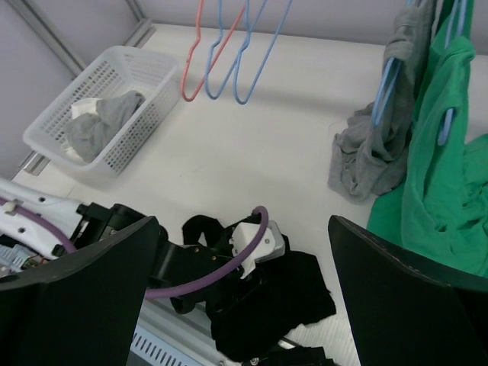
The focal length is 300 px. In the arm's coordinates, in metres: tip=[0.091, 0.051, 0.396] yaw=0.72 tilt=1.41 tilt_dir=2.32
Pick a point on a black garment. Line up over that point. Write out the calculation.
Black garment: pixel (290, 297)
Where the gripper would land: (293, 314)
Gap right in the image ≈ -0.002 m
Gap up in the image ≈ 0.024 m
Image right, in the arm's axes = (cos(yaw), sin(yaw)) = (cos(0.72), sin(0.72)) = (0.752, 0.659)
Image up, in the arm's axes = (-sin(yaw), cos(yaw)) = (-0.659, 0.752)
Move = gap right × image right + gap up × image up = -0.002 × (0.752, 0.659) + 0.024 × (-0.659, 0.752) = (-0.017, 0.017) m
Target = tip + move = (0.091, 0.051) + (-0.017, 0.017) = (0.074, 0.068) m
Length of the move = √((-0.017)² + 0.017²) = 0.024 m
Lined up to begin with (within 0.02 m)? 0.024 ≥ 0.02, so no
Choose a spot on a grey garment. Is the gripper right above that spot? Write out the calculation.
Grey garment: pixel (368, 164)
Where the gripper would land: (293, 314)
Gap right in the image ≈ 0.150 m
Gap up in the image ≈ 0.227 m
Image right, in the arm's axes = (cos(yaw), sin(yaw)) = (cos(0.72), sin(0.72)) = (0.752, 0.659)
Image up, in the arm's axes = (-sin(yaw), cos(yaw)) = (-0.659, 0.752)
Move = gap right × image right + gap up × image up = 0.150 × (0.752, 0.659) + 0.227 × (-0.659, 0.752) = (-0.037, 0.270) m
Target = tip + move = (0.091, 0.051) + (-0.037, 0.270) = (0.054, 0.321) m
Length of the move = √((-0.037)² + 0.270²) = 0.273 m
Lined up (within 0.02 m)? 0.273 ≥ 0.02, so no
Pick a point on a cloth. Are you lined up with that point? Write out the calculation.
Cloth: pixel (441, 217)
Where the gripper would land: (293, 314)
Gap right in the image ≈ 0.234 m
Gap up in the image ≈ 0.122 m
Image right, in the arm's axes = (cos(yaw), sin(yaw)) = (cos(0.72), sin(0.72)) = (0.752, 0.659)
Image up, in the arm's axes = (-sin(yaw), cos(yaw)) = (-0.659, 0.752)
Move = gap right × image right + gap up × image up = 0.234 × (0.752, 0.659) + 0.122 × (-0.659, 0.752) = (0.096, 0.246) m
Target = tip + move = (0.091, 0.051) + (0.096, 0.246) = (0.187, 0.297) m
Length of the move = √(0.096² + 0.246²) = 0.264 m
Lined up (within 0.02 m)? 0.264 ≥ 0.02, so no
